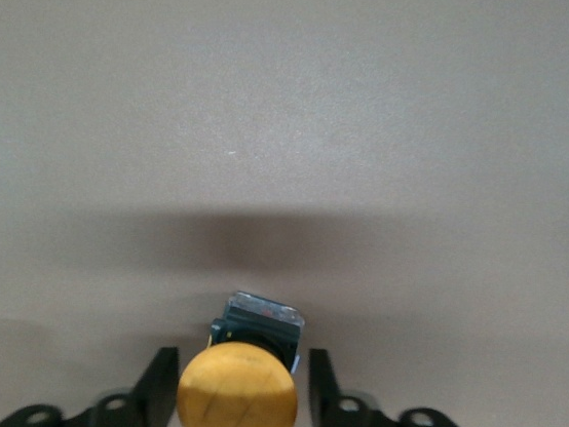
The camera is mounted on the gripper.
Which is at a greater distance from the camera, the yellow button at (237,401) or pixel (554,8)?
pixel (554,8)
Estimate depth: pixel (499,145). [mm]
195 mm
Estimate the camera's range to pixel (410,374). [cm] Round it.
20 cm
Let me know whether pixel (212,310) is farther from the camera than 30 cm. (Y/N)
N
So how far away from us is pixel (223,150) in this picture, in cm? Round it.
19 cm
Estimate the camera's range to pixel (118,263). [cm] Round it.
20 cm
